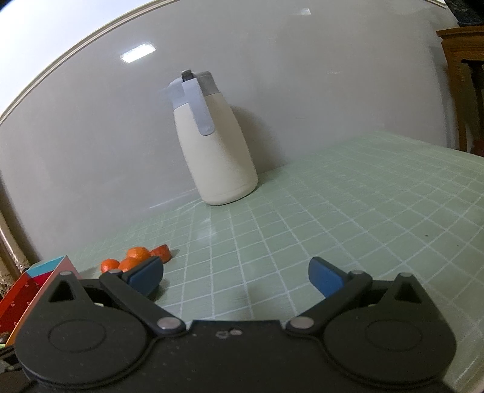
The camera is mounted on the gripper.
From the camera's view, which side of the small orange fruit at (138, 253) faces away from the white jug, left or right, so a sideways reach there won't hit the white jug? left
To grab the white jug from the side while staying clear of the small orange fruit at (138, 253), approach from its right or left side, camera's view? right
